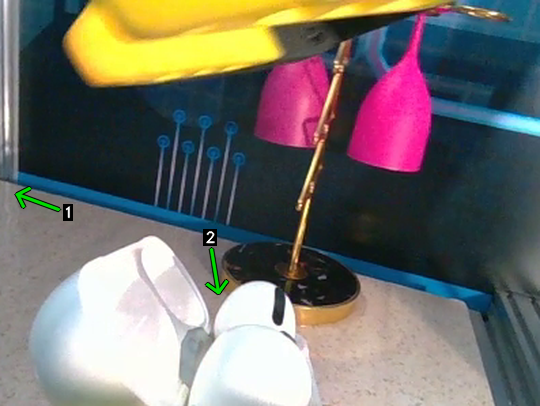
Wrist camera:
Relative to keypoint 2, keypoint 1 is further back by 14 cm.
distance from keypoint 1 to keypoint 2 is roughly 34 cm
